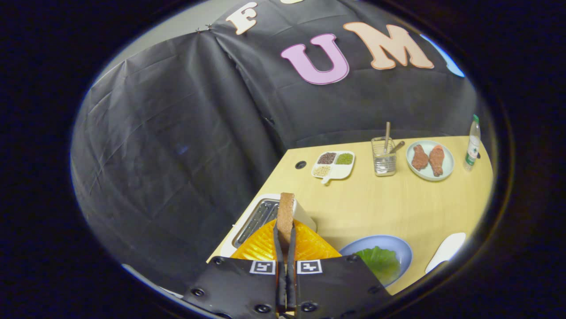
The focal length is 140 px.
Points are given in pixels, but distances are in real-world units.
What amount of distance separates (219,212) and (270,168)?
43.2 cm

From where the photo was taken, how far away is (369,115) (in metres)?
0.58

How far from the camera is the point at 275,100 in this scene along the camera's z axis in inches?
29.84

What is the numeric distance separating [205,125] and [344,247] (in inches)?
30.37

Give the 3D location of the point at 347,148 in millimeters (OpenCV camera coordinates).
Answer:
(261, -82, 587)

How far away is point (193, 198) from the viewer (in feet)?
1.87

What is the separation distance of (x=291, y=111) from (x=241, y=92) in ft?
1.06

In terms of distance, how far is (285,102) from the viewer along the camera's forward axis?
2.449 ft

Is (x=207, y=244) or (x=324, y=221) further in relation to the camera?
(x=207, y=244)

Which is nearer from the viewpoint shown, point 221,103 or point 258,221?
point 258,221

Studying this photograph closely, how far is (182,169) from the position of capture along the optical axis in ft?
1.75

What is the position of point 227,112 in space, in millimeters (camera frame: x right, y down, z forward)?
(-326, -330, 695)

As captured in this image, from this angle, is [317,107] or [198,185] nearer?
[198,185]

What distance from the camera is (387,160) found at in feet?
1.19

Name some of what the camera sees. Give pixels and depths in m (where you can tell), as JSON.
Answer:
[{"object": "upright bread slice", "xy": [286, 212], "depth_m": 0.127}, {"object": "toaster", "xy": [261, 217], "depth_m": 0.288}, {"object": "blue plate", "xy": [398, 246]}, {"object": "pale wooden table", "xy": [389, 208], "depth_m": 0.304}]

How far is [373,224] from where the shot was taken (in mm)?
293

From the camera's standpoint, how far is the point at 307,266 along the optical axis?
62 millimetres

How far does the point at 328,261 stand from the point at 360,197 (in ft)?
1.22
